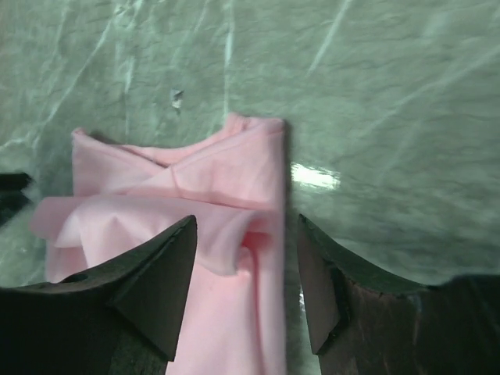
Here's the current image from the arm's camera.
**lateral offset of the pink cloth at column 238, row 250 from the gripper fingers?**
Left 0.4 centimetres.

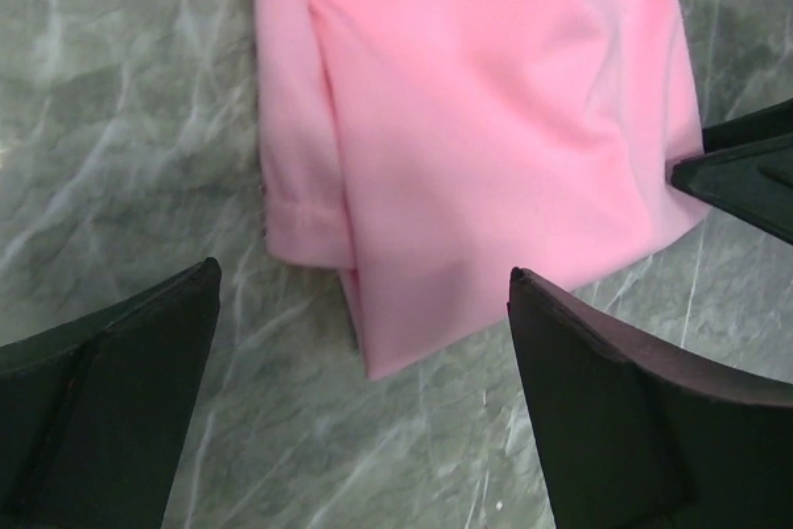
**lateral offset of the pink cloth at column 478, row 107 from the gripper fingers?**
Right 3.8 centimetres.

